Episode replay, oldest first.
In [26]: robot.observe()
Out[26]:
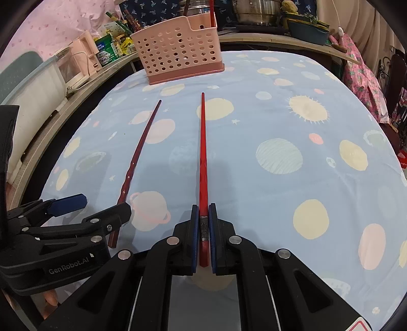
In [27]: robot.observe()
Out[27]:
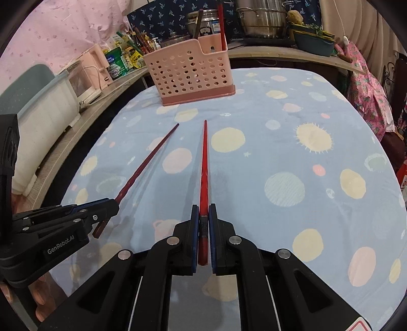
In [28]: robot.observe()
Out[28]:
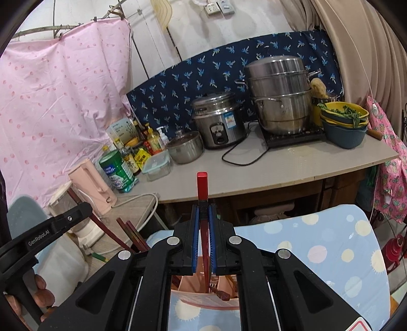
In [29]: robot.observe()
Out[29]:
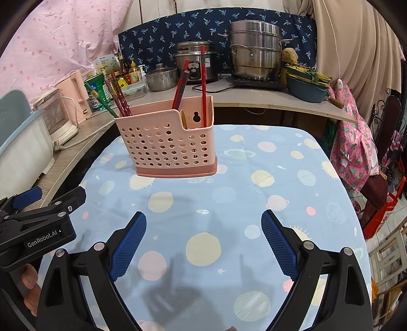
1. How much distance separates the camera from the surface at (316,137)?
In camera coordinates, the surface at (316,137) has a depth of 69.5 cm.
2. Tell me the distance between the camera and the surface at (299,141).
From the lens, the surface at (299,141) is about 38.6 cm away.
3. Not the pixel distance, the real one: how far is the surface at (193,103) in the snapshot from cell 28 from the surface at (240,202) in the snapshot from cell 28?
The 3D distance between the surface at (193,103) in the snapshot from cell 28 and the surface at (240,202) in the snapshot from cell 28 comes to 51.2 cm.
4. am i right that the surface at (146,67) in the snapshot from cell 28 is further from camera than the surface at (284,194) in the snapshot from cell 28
yes
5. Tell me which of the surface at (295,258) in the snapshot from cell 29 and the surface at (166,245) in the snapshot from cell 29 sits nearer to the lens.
The surface at (295,258) in the snapshot from cell 29 and the surface at (166,245) in the snapshot from cell 29 differ in depth, and the closer of them is the surface at (295,258) in the snapshot from cell 29.
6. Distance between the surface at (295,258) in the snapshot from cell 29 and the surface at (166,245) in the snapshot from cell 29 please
Straight-line distance, the surface at (295,258) in the snapshot from cell 29 to the surface at (166,245) in the snapshot from cell 29: 20.3 cm.
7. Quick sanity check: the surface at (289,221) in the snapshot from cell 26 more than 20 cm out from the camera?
no
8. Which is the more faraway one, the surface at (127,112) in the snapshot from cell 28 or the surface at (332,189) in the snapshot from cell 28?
Of the surface at (127,112) in the snapshot from cell 28 and the surface at (332,189) in the snapshot from cell 28, the one farther from the camera is the surface at (127,112) in the snapshot from cell 28.
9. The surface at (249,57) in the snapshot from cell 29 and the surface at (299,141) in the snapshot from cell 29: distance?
The 3D distance between the surface at (249,57) in the snapshot from cell 29 and the surface at (299,141) in the snapshot from cell 29 comes to 47.3 cm.
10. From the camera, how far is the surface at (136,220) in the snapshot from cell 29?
The camera sees the surface at (136,220) in the snapshot from cell 29 at a depth of 9.4 cm.
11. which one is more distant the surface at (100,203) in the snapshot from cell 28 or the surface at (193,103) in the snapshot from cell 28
Between the surface at (100,203) in the snapshot from cell 28 and the surface at (193,103) in the snapshot from cell 28, the one lying at greater depth is the surface at (193,103) in the snapshot from cell 28.
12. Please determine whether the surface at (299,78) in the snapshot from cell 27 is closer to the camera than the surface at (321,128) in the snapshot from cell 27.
no
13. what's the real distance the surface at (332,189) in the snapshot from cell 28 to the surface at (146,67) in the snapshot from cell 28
As the crow flies, the surface at (332,189) in the snapshot from cell 28 to the surface at (146,67) in the snapshot from cell 28 is 137.2 cm.
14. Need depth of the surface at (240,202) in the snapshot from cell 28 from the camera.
From where the picture was taken, the surface at (240,202) in the snapshot from cell 28 is about 65.3 cm away.
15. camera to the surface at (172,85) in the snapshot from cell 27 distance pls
The z-distance from the camera to the surface at (172,85) in the snapshot from cell 27 is 31.8 cm.
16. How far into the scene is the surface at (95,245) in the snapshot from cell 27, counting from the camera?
From where the picture was taken, the surface at (95,245) in the snapshot from cell 27 is about 17.2 cm away.
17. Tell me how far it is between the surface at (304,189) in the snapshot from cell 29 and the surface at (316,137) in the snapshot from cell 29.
The distance separating the surface at (304,189) in the snapshot from cell 29 and the surface at (316,137) in the snapshot from cell 29 is roughly 63.9 cm.
